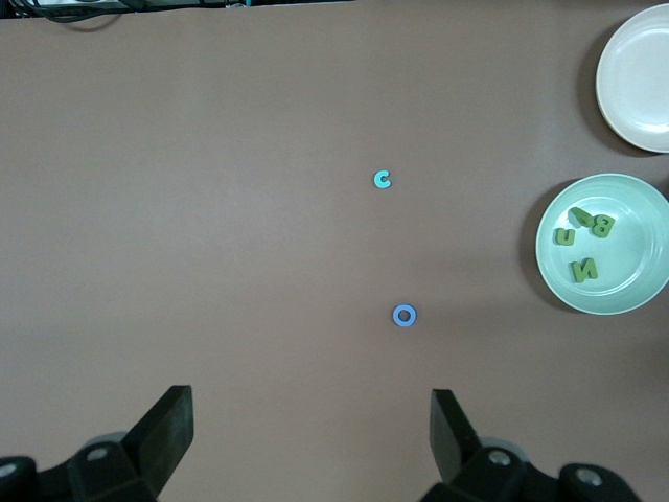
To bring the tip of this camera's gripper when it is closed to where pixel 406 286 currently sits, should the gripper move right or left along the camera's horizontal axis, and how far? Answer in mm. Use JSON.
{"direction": "right", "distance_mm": 111}

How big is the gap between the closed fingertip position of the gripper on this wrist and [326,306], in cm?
44.3

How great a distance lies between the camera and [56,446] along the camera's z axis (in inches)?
24.83

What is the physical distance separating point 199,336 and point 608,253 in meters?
0.619

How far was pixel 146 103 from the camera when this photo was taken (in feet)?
1.963

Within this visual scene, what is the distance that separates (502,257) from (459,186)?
0.122 metres

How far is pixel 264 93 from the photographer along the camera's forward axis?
1.943 ft

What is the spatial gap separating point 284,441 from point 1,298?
0.491 m

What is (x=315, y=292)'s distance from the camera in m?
0.606

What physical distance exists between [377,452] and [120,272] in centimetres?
47.8

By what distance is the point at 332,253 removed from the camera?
602mm

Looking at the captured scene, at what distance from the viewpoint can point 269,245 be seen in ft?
1.983

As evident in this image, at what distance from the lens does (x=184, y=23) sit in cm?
59.1

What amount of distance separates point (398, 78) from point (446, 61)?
7.4 centimetres

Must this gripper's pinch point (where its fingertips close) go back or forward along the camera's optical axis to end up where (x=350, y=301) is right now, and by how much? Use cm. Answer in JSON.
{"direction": "forward", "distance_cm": 44.1}

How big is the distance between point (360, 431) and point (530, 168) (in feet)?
1.526

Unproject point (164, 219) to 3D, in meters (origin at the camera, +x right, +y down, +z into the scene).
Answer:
(-0.260, -0.055, 0.607)

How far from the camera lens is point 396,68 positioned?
0.585 metres

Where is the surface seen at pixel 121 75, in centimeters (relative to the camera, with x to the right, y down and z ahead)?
(-32.1, -26.7, 59.7)

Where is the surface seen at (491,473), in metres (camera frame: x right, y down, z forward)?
(0.038, 0.053, 0.099)

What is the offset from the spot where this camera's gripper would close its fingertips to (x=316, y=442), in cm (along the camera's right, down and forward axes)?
(-2.3, 22.4, 45.4)

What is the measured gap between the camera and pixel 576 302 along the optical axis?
1.899 ft

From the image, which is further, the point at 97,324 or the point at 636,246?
the point at 97,324
